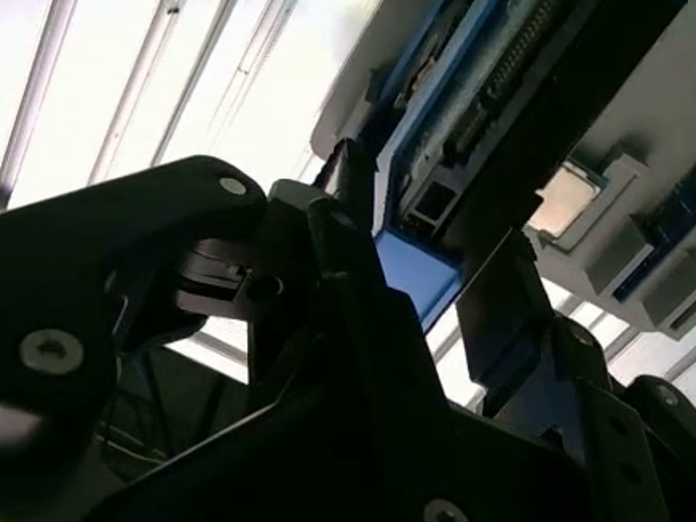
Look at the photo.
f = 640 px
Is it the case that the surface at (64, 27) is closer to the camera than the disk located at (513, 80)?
nope
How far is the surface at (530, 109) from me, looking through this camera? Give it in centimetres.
approximately 12.1 centimetres
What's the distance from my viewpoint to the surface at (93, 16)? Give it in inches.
approximately 10.8 inches
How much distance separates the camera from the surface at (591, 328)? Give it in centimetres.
approximately 33.6 centimetres
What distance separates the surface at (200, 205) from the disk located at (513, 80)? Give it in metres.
approximately 0.063 metres
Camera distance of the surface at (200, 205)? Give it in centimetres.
approximately 10.2 centimetres
